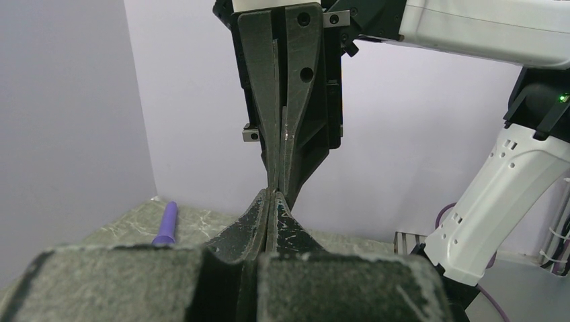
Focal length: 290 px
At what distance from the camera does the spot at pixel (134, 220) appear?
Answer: ~76.3 cm.
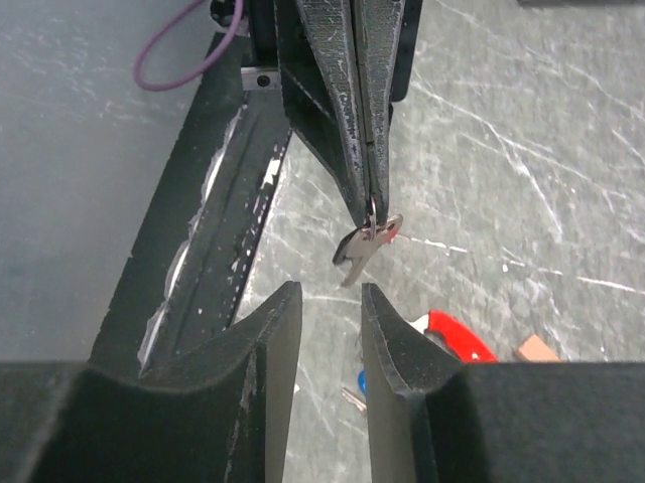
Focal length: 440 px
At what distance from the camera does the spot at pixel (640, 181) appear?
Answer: ~47.9 cm.
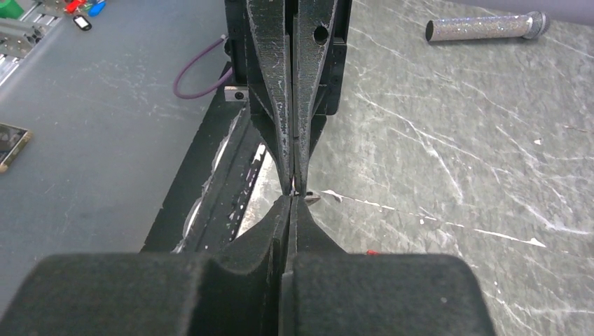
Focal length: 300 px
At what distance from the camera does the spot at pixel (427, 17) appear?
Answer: ~63.8 cm.
